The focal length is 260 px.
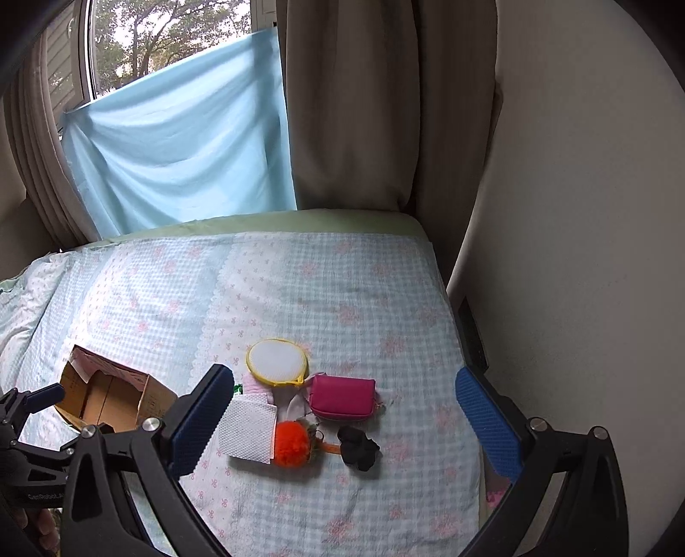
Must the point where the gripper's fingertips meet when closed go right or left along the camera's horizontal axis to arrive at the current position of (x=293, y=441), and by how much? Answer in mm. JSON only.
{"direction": "left", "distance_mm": 74}

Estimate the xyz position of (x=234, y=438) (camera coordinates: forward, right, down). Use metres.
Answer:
(0.342, -0.172, 0.227)

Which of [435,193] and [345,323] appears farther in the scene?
[435,193]

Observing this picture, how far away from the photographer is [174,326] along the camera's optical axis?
0.524 metres

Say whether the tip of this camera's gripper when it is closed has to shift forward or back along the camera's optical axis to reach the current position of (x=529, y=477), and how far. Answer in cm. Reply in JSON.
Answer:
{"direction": "back", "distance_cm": 8.6}

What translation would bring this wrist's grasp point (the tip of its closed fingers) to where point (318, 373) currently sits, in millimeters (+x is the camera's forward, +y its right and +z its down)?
(310, -44, 101)

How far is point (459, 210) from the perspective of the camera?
71.4 cm

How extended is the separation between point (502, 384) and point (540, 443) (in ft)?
2.023

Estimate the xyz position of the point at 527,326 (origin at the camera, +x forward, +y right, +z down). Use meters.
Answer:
(0.463, 0.396, 0.070)

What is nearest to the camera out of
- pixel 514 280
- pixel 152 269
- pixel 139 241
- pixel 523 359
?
pixel 523 359

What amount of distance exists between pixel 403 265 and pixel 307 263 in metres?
0.231

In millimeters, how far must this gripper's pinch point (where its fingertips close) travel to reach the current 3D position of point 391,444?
322

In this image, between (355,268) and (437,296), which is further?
(355,268)

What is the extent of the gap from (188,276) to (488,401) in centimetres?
72.9

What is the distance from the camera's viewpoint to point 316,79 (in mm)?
496

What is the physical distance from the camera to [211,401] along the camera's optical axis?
87 mm

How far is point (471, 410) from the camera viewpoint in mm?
94

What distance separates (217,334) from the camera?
51.4cm

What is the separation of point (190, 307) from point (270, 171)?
0.626 meters

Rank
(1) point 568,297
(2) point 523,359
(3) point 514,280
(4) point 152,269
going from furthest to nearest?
(4) point 152,269 > (3) point 514,280 > (2) point 523,359 > (1) point 568,297

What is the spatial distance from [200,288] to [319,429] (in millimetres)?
450

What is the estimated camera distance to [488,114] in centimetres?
47.3

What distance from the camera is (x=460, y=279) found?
82.7 cm

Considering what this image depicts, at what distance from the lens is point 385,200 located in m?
0.762

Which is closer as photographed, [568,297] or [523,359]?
[568,297]

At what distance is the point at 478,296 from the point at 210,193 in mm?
1081

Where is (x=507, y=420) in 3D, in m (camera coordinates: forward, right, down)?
(0.068, 0.055, 0.042)
